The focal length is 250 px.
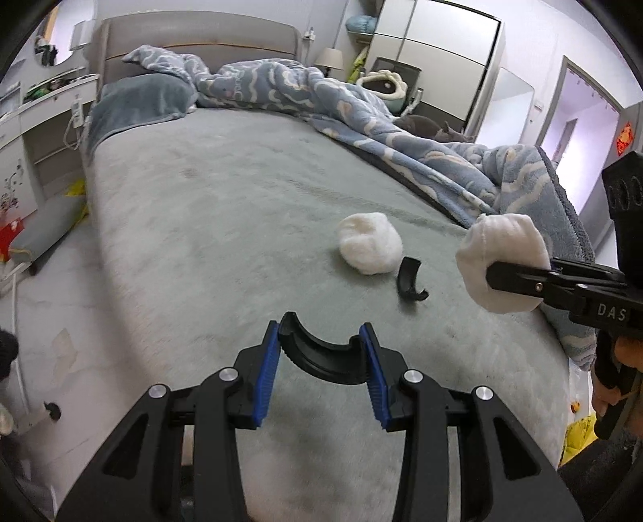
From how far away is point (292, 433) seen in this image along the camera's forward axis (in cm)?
13.0

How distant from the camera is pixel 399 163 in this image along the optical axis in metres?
0.464

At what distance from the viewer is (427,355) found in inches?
7.32

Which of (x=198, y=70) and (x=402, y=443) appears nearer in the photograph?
(x=402, y=443)

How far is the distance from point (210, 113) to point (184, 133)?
0.266 meters

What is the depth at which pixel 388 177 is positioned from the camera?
0.475 metres

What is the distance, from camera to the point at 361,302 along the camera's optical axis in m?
0.216

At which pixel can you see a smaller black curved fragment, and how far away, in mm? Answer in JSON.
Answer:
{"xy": [410, 281], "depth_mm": 234}

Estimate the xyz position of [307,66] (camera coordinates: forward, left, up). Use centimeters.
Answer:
(171.3, 10.7, 182.4)

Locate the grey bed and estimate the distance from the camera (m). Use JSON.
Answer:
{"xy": [241, 209], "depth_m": 0.281}

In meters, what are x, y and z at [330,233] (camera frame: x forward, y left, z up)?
(0.280, -0.012, 0.037)

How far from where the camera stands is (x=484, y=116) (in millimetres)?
1535

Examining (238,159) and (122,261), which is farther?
(238,159)

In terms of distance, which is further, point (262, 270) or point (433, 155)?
point (433, 155)

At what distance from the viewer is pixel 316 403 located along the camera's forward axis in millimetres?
146

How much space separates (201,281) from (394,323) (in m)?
0.173

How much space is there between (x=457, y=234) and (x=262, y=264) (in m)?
0.311

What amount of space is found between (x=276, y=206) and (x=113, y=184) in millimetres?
299

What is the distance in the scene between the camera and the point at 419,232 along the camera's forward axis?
1.084ft
